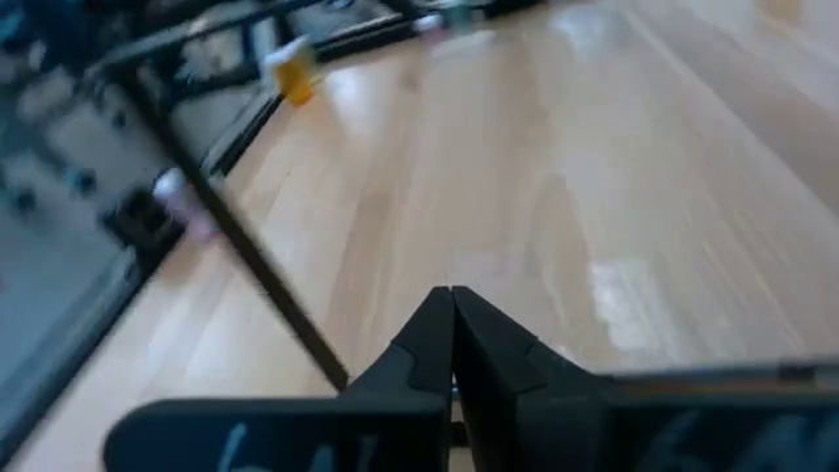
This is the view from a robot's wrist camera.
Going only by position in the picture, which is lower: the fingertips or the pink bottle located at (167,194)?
The fingertips.
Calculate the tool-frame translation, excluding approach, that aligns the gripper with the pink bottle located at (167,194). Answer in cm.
Left: 22.1 cm, then down: 3.6 cm.
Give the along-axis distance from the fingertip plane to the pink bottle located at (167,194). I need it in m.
Around 0.249 m.
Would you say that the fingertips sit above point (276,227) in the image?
No.
